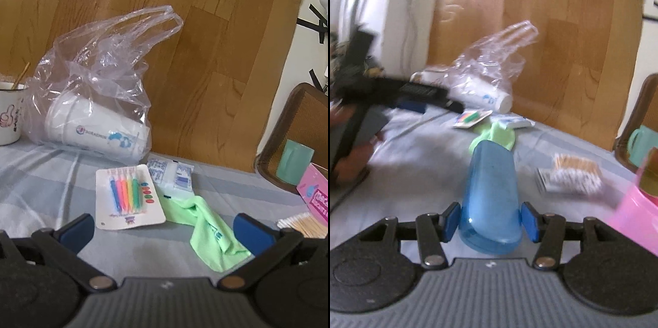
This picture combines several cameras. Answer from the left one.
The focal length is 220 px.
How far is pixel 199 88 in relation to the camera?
464 millimetres

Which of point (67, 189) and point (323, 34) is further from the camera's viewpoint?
point (323, 34)

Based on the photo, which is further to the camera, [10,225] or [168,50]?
[168,50]

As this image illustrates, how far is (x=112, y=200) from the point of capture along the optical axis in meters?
0.25

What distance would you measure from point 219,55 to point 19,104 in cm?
40.0

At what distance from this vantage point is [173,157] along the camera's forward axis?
0.46 metres

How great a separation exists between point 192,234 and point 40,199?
0.552 feet

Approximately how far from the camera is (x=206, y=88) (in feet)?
1.53

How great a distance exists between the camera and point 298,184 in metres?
0.47

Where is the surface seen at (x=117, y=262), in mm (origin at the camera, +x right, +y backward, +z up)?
(-39, -172, -82)

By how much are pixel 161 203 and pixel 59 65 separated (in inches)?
10.59

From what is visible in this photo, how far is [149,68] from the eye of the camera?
0.43 metres

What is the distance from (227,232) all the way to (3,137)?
0.34m

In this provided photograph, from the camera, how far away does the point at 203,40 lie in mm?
414

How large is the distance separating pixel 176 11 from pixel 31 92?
12.34 inches

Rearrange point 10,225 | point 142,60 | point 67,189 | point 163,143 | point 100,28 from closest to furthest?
1. point 10,225
2. point 67,189
3. point 100,28
4. point 142,60
5. point 163,143

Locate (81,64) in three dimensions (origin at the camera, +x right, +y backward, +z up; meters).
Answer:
(-0.136, -0.324, 0.163)

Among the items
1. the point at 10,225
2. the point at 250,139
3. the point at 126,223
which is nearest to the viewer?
the point at 10,225

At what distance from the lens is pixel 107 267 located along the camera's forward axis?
0.16m

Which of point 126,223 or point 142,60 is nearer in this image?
point 126,223

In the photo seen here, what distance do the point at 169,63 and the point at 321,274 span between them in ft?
1.48

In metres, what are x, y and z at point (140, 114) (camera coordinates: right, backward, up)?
(-0.033, -0.310, 0.071)

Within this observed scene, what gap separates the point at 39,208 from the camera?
196mm
